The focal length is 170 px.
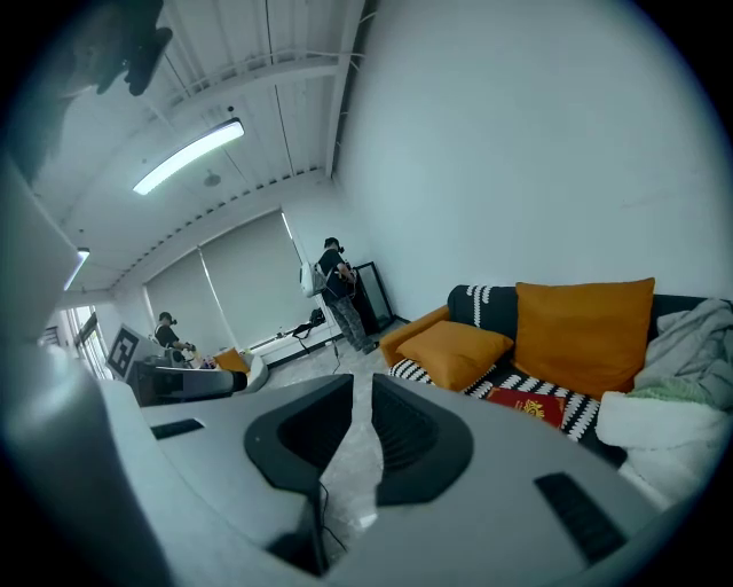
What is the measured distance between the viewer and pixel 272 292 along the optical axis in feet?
9.046

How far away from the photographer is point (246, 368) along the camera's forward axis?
224.0cm

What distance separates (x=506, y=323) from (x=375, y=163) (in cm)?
170.7

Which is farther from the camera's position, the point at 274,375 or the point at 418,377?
the point at 274,375

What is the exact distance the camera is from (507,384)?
52.6 centimetres

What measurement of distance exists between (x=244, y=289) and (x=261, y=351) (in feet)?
3.644

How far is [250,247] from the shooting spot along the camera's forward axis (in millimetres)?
2621

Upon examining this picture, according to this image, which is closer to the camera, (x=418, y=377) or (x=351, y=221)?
(x=418, y=377)

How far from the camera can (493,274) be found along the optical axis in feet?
2.736

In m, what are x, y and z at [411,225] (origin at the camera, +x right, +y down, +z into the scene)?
(0.384, -0.574, 1.388)

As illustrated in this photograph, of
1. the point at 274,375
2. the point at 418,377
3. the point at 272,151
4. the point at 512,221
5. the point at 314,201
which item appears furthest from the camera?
the point at 314,201

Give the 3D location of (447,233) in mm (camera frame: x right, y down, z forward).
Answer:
(538, -396, 1058)

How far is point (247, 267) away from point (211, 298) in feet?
3.046

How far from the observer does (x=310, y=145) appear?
1897mm

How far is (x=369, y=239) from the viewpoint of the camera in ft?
7.943

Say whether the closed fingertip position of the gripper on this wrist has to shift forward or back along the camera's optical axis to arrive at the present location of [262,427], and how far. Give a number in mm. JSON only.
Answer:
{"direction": "back", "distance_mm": 59}

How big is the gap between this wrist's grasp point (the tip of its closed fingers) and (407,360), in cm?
102.2

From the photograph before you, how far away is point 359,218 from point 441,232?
5.327 feet

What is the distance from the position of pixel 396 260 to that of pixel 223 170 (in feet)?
8.218

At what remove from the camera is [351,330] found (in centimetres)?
204.7

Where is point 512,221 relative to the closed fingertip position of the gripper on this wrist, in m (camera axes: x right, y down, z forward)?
(0.668, -0.374, 0.504)

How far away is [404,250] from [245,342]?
9.994 ft

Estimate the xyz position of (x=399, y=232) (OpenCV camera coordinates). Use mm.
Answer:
(316, -589, 1613)

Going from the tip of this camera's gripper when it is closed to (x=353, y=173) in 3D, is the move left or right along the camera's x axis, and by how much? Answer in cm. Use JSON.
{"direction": "left", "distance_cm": 16.6}

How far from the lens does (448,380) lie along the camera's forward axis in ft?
1.865

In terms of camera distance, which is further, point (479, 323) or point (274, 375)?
point (274, 375)

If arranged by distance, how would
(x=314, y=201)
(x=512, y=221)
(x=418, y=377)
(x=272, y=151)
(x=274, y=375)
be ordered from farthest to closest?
(x=314, y=201)
(x=274, y=375)
(x=272, y=151)
(x=418, y=377)
(x=512, y=221)
